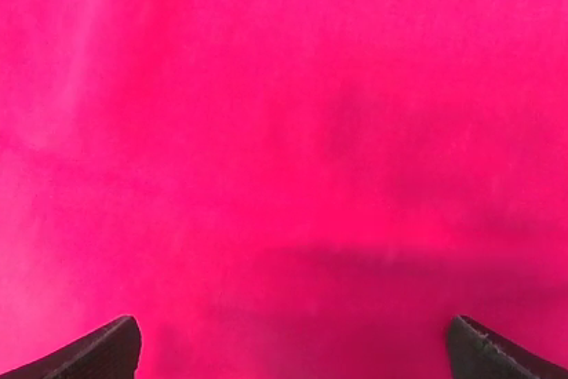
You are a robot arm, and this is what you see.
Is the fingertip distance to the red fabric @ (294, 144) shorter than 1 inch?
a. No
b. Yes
a
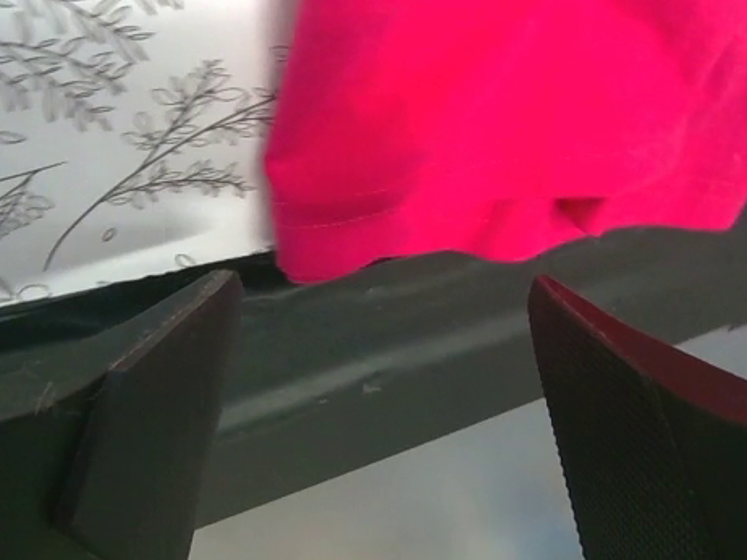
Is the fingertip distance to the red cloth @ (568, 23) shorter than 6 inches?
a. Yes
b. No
a
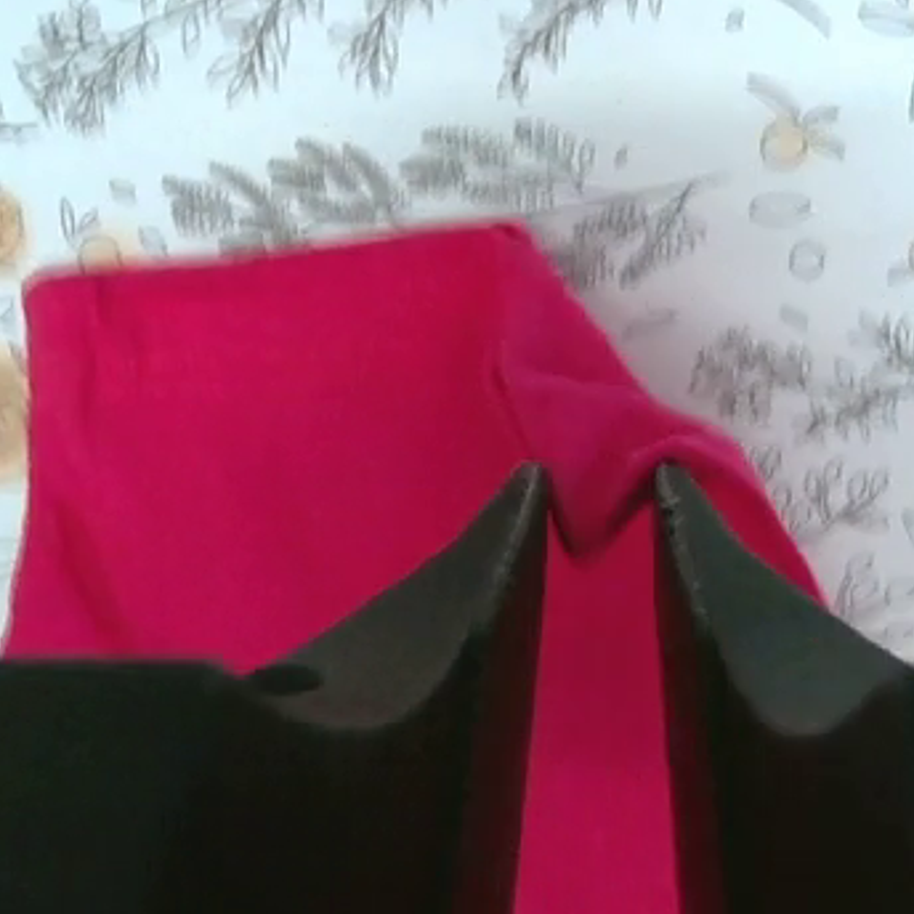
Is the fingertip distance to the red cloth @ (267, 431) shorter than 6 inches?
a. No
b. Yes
b
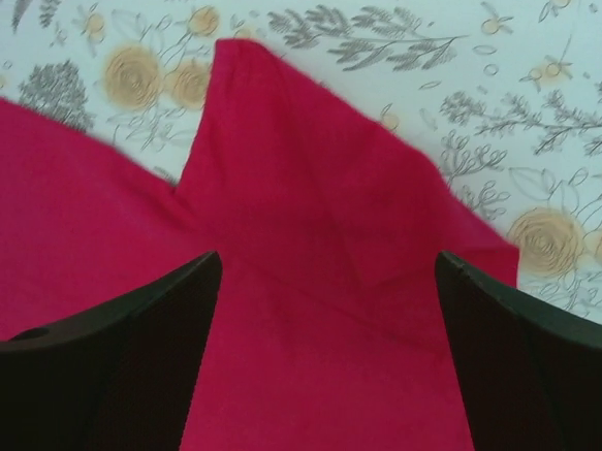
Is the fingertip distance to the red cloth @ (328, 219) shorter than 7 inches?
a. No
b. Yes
b
